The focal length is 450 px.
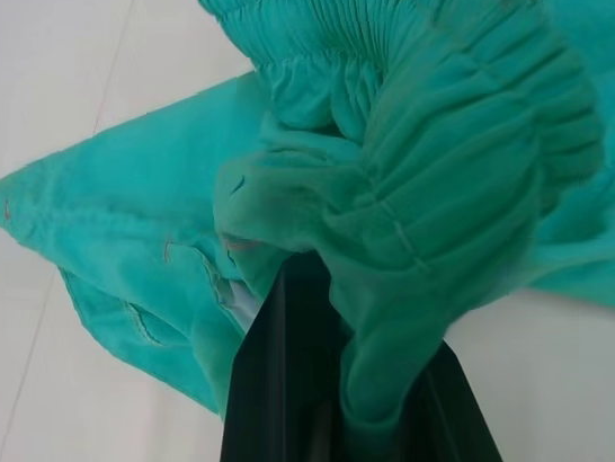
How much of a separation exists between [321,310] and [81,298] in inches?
6.79

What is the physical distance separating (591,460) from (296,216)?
13.7 cm

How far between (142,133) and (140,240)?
0.164 feet

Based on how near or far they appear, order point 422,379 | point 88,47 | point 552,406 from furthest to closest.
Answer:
point 88,47 → point 552,406 → point 422,379

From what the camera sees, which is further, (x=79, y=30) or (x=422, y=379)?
(x=79, y=30)

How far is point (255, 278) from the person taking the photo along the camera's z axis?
0.305 feet

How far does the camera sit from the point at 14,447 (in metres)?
0.21

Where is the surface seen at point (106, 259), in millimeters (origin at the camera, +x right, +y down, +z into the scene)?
(-83, 12, 180)

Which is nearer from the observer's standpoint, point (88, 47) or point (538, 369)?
point (538, 369)

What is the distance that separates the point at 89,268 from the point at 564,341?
7.27 inches

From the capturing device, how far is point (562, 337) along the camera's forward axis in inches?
5.93

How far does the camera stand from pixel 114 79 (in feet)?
0.82

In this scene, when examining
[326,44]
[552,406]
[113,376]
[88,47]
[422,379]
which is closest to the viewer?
[422,379]

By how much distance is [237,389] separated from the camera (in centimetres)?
6.0

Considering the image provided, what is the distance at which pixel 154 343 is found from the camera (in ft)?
0.59

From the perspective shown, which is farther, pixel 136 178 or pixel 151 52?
pixel 151 52

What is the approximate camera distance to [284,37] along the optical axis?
0.10 meters

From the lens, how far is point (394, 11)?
0.07 meters

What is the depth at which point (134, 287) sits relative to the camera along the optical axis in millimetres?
174

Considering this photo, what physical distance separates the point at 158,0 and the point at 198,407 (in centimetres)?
22.7

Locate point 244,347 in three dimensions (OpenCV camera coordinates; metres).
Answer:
(-0.009, 0.017, 0.065)

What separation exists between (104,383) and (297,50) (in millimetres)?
177

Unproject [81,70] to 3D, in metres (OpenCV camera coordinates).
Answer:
(-0.138, -0.098, 0.261)
